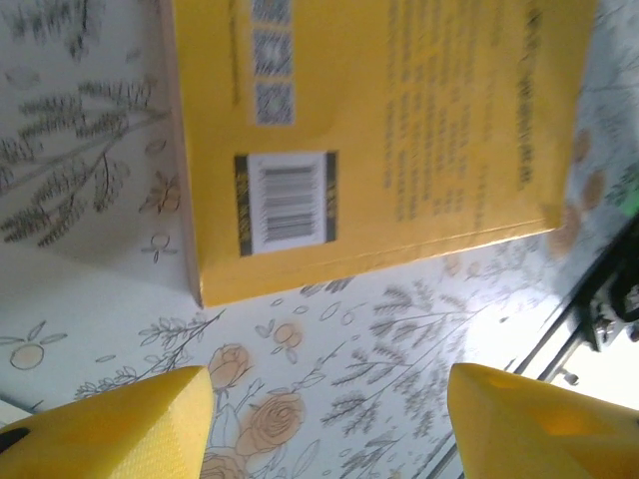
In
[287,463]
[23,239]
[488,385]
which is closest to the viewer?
[488,385]

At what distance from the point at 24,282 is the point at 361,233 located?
0.113 meters

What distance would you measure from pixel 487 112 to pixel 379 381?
0.463 ft

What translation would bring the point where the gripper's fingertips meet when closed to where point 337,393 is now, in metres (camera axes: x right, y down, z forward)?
(0.005, 0.040, 0.093)

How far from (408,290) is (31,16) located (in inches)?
6.90

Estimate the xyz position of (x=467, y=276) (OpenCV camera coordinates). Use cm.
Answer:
(8.2, 2.1, 21.8)

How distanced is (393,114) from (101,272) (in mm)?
118

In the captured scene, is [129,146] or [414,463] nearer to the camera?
[129,146]

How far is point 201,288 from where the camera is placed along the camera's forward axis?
0.127m

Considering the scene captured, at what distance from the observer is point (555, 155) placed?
211 mm

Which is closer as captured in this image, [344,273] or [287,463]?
[344,273]

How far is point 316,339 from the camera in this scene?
173 millimetres

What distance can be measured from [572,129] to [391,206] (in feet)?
0.435

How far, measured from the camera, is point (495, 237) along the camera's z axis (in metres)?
0.200

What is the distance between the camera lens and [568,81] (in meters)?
0.204

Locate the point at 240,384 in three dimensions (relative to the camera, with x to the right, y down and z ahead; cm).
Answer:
(-3.4, 5.9, 15.8)

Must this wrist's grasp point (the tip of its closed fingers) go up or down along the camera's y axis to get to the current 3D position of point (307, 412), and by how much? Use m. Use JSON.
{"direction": "down", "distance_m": 0.046}

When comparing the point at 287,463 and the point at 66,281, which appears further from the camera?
the point at 287,463

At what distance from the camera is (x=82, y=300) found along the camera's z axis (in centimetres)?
12.3

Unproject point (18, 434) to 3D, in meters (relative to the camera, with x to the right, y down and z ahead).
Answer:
(-0.050, 0.032, 0.064)

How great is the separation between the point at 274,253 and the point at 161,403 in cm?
7.2

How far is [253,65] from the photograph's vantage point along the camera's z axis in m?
0.120

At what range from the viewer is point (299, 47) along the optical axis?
0.126 meters

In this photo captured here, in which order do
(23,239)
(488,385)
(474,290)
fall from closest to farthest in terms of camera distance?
1. (488,385)
2. (23,239)
3. (474,290)

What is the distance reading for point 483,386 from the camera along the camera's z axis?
0.077 metres

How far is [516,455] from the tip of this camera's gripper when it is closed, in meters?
0.043

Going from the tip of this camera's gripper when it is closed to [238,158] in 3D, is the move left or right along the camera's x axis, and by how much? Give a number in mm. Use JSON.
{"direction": "left", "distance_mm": 29}
